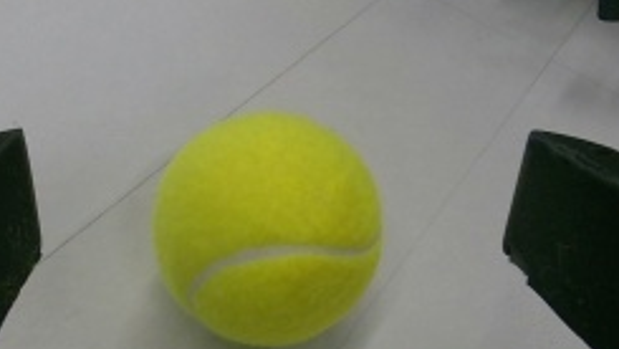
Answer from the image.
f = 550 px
The real width of the yellow-green tennis ball near [269, 218] is roughly 6.0 cm.
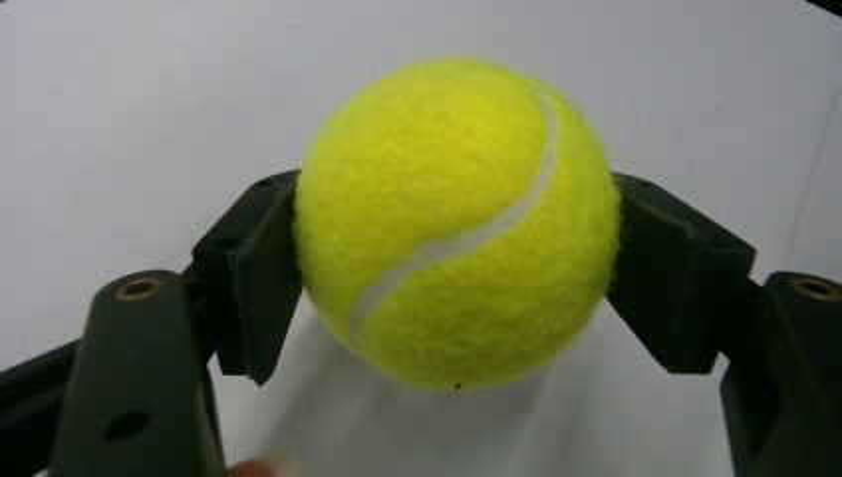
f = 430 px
The real width of the tennis ball is roughly 6.5 cm.
